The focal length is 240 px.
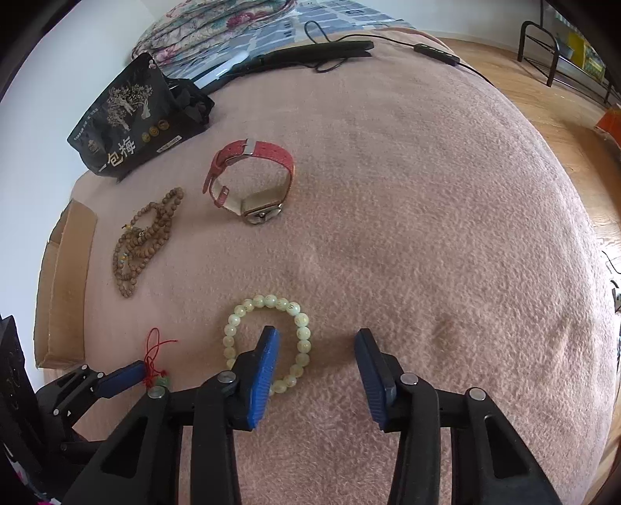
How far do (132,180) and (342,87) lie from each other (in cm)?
32.2

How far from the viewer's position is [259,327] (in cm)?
14.2

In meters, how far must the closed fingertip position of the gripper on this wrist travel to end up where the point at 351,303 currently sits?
0.027

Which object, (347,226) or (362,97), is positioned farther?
(362,97)

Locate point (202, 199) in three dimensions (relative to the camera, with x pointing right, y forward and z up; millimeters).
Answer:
(-100, 194, 63)

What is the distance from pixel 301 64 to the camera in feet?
0.827

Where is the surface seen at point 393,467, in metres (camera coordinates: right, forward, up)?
(0.045, 0.093, -0.109)

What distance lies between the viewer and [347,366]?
0.121 m

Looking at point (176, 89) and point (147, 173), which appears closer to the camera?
point (176, 89)

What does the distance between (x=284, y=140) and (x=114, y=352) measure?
27.2cm

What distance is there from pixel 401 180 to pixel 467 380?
13.2 cm

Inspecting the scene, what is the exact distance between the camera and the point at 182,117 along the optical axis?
0.719 ft

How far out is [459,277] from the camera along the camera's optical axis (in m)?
0.118

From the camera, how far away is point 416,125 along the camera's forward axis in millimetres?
160

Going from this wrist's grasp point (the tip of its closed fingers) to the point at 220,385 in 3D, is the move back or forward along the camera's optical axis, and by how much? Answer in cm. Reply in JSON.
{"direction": "back", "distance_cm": 5.7}

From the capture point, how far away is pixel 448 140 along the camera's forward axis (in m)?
0.148

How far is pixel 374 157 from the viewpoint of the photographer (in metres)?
0.158

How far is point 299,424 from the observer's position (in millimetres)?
116

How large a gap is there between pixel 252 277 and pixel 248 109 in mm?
220

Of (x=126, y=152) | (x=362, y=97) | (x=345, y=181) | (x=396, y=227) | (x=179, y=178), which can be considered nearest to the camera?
(x=396, y=227)

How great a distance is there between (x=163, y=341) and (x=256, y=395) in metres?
0.131

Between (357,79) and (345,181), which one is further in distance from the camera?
(357,79)

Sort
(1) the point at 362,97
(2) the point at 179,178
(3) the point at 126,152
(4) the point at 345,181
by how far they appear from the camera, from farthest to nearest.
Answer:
1. (3) the point at 126,152
2. (2) the point at 179,178
3. (1) the point at 362,97
4. (4) the point at 345,181

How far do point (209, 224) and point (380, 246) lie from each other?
133mm

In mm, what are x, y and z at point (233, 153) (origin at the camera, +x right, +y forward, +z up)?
(-47, 124, 68)

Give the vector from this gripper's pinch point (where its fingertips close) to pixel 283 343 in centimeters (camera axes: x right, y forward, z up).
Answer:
(-1.8, 0.5, -0.6)

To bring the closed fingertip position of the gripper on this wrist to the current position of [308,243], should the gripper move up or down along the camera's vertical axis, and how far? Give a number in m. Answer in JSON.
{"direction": "up", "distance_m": 0.053}
